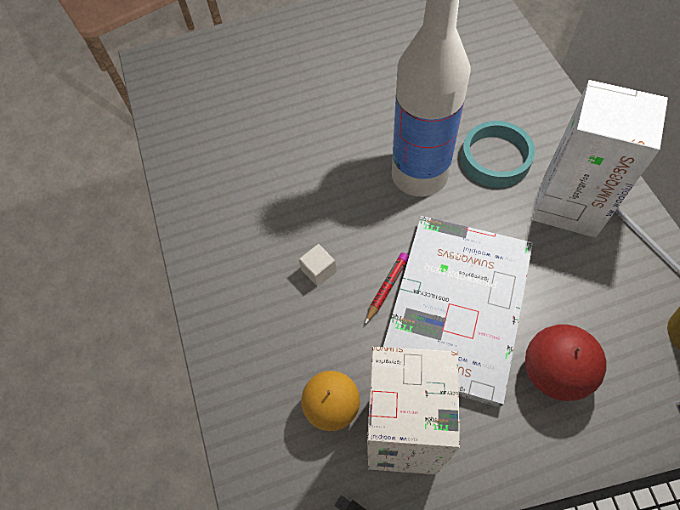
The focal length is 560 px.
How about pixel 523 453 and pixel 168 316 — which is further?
pixel 168 316

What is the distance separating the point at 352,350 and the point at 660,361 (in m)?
0.340

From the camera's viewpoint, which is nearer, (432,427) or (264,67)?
(432,427)

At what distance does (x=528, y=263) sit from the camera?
666 millimetres

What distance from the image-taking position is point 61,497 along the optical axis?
1483 millimetres

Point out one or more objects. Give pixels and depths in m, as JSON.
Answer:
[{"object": "book", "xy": [463, 303], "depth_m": 0.647}, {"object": "cube", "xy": [317, 264], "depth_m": 0.664}, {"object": "box", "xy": [413, 410], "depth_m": 0.440}]

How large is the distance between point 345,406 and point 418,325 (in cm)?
13.2

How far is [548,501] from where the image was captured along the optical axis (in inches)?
22.21

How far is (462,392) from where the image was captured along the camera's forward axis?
600mm

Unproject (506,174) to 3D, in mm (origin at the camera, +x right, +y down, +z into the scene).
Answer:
(212, -102, 718)

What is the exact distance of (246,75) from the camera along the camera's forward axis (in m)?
0.852

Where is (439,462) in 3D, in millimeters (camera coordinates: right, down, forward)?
(89, 185, 502)

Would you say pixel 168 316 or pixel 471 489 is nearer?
pixel 471 489

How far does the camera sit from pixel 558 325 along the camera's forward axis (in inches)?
23.18

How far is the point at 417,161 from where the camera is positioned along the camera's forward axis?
67.4cm

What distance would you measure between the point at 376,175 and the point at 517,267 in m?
0.221

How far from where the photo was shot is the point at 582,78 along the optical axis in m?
1.251

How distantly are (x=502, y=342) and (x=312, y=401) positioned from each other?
22.1cm
